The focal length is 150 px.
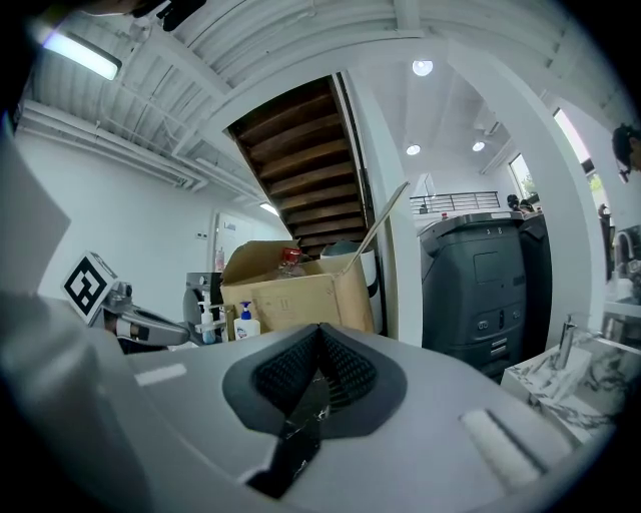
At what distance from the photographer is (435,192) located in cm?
435.4

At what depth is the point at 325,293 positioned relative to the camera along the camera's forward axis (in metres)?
0.366

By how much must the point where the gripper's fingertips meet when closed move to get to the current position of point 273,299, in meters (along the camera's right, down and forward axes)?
(-0.134, 0.086, 0.319)

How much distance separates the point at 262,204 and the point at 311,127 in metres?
2.039

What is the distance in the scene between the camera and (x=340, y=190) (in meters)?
1.858

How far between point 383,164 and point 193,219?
9.188 feet

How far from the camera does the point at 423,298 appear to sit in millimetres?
746

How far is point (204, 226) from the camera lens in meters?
2.228

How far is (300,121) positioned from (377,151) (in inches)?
48.90

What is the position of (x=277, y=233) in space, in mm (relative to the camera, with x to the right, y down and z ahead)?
(-1207, -499, 4076)

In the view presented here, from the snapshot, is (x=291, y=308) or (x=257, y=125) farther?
(x=257, y=125)

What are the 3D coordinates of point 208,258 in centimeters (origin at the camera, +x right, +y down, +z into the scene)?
(-195.1, 10.5, 226.9)

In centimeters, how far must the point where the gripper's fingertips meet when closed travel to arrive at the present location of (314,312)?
29.2

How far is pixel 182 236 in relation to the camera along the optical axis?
1.870 meters

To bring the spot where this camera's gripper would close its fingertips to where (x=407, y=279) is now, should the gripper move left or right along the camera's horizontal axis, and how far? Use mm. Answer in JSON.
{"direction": "right", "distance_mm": 329}

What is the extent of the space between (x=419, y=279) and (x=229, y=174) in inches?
102.23

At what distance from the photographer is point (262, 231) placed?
3548mm

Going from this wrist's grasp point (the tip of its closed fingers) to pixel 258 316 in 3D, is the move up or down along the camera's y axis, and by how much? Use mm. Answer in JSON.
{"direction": "down", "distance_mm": 159}

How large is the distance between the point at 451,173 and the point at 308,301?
20.333 ft

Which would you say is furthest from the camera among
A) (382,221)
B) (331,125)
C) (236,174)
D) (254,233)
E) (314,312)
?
(254,233)

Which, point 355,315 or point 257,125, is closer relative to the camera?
point 355,315

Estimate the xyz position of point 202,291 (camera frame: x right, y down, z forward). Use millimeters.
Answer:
(-887, 292, 944)

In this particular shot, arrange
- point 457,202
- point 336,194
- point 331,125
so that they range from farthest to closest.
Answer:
point 457,202 > point 336,194 > point 331,125

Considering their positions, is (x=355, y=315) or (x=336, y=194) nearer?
(x=355, y=315)

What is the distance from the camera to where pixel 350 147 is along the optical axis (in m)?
1.389

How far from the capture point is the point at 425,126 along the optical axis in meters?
2.690

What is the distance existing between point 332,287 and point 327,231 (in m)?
2.084
